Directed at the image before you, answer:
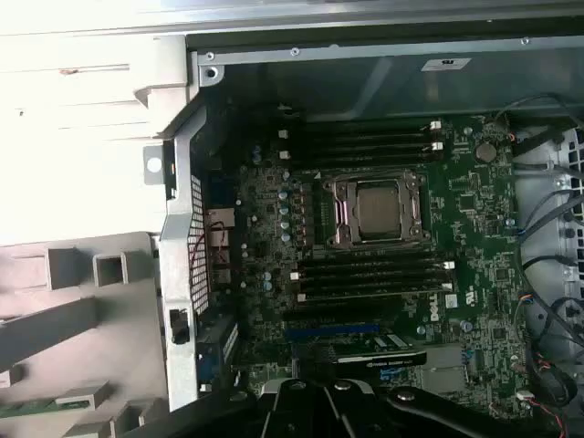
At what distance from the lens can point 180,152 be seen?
0.729 ft

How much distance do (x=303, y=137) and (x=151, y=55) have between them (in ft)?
0.583

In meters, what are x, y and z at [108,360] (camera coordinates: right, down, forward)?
(-0.183, 0.137, 0.360)

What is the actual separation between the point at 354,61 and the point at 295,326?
0.240 m

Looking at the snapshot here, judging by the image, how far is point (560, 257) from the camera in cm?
36.2

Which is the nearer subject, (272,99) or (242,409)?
(242,409)

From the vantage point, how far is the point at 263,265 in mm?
355

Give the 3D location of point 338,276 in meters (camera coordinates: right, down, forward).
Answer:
(0.046, 0.050, 0.354)

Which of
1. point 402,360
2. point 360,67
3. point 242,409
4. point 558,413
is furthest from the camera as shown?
point 558,413

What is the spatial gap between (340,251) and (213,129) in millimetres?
168

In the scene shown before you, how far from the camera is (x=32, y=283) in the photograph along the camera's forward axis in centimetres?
36.1

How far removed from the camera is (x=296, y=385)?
0.397 ft

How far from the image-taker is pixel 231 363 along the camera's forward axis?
0.927 ft

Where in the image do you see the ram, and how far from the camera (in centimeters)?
(36, 407), 34.1 centimeters

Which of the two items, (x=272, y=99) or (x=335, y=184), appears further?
(x=335, y=184)

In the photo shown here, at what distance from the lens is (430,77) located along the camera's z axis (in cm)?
27.2

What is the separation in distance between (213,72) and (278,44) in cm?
4.1

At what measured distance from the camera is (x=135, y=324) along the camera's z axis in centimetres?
36.3
